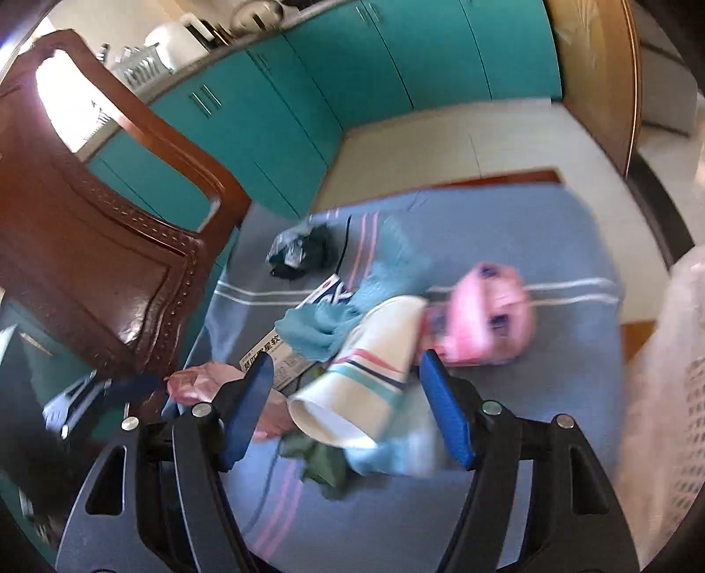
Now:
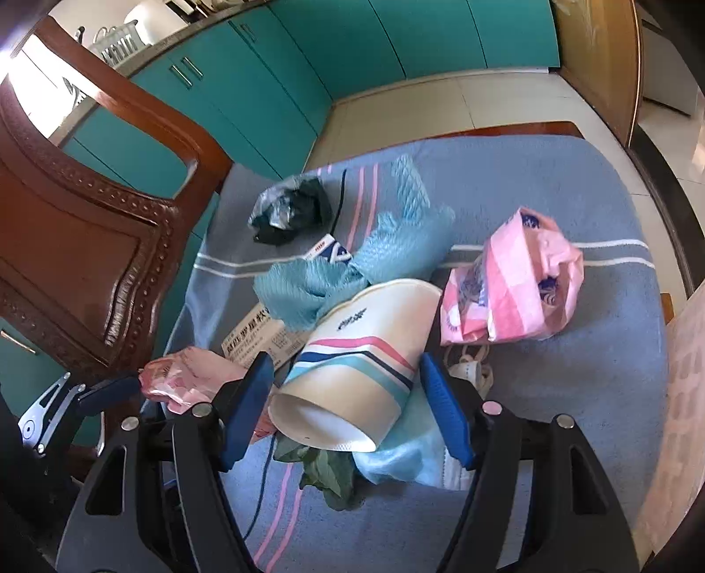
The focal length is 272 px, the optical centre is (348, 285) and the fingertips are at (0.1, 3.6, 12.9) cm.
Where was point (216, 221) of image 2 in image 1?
[236, 253]
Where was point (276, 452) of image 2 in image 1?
[283, 450]
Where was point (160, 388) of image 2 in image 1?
[191, 393]
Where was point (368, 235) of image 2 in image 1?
[365, 277]
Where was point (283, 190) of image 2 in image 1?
[297, 235]
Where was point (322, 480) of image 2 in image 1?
[320, 474]
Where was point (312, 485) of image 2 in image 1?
[311, 478]
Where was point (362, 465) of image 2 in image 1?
[353, 460]
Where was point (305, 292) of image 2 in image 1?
[315, 329]
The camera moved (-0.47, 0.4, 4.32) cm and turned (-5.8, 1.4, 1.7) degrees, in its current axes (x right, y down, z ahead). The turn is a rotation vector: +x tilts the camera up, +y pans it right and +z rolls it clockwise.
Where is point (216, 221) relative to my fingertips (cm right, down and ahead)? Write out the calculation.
Match in image 1: (236, 253)
Lens distortion: too large to triangulate
Depth ≈ 27.5 cm
Right of the camera ≈ -15.0 cm
Down from the camera ≈ -7.3 cm
From the fingertips = (right, down, depth) − fingertips = (-15.0, -7.3, 27.5) − (0.1, 3.6, 12.9) = (-15.1, -10.9, 14.6) cm
Would closing now pinch that exact spot? no
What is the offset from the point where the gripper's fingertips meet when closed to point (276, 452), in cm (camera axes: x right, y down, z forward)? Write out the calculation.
Match in image 1: (283, 450)
Lens distortion: too large to triangulate
Depth ≈ 15.3 cm
Right of the camera ≈ -4.8 cm
Down from the camera ≈ 11.2 cm
From the fingertips = (right, down, depth) − fingertips = (-4.8, 11.2, 15.3) − (0.1, 3.6, 12.9) = (-4.9, 7.6, 2.4) cm
Would closing now pinch that exact spot? no
